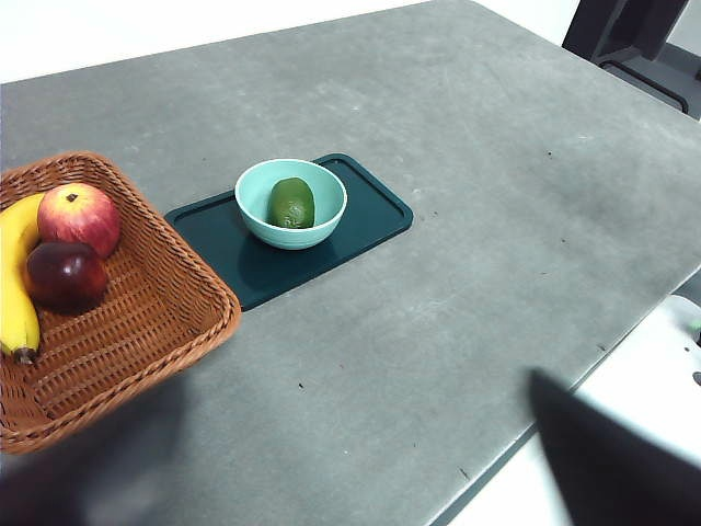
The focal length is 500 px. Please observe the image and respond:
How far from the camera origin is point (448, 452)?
429 mm

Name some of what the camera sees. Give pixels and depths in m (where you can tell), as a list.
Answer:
- black stand (624, 26)
- banana (13, 275): 0.432 m

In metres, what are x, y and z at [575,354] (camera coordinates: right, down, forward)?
(0.225, 0.095, 0.518)

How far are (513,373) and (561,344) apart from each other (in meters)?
0.072

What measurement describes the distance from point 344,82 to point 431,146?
8.03 inches

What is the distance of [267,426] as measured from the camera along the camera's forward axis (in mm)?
422

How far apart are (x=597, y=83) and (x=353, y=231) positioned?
66.7cm

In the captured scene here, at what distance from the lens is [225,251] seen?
0.544 metres

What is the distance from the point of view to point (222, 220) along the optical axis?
575mm

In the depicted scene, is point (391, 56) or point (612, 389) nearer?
point (612, 389)

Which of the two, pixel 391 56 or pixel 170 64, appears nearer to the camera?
pixel 170 64

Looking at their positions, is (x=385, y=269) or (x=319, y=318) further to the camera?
(x=385, y=269)

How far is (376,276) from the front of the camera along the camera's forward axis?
0.553 meters

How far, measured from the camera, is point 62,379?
415 mm

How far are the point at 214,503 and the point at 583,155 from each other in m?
0.705

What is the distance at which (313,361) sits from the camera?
0.470 meters

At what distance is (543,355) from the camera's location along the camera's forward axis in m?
0.512

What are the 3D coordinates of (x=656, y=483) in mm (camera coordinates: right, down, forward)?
(46, 34, 77)
